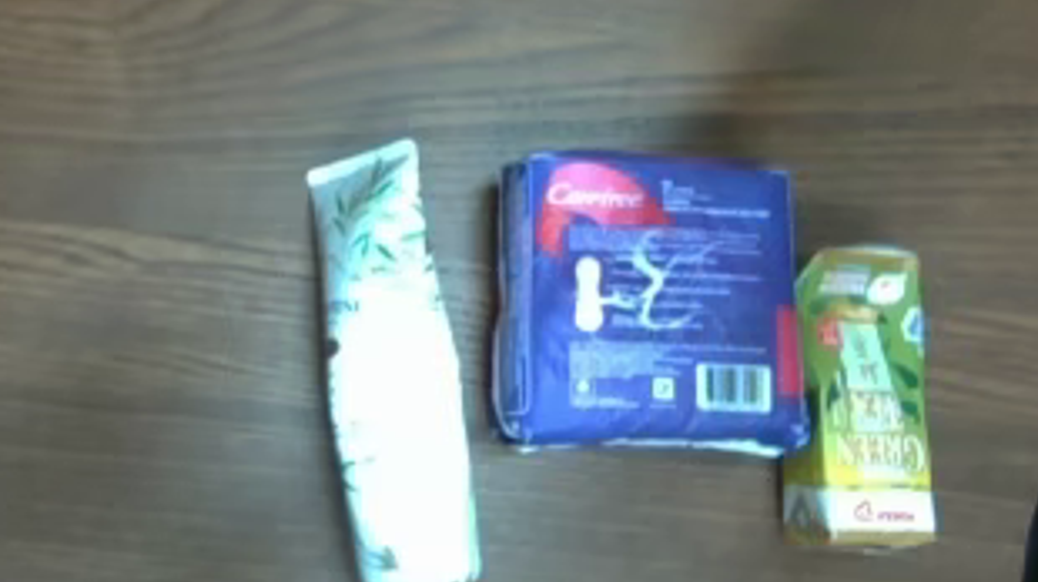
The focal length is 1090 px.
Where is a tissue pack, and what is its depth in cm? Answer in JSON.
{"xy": [647, 326], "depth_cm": 45.7}
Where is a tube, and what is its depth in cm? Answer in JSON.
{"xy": [386, 326], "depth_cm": 44.8}
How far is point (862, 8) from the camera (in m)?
0.580
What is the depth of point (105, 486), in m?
0.464
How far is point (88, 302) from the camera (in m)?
0.481
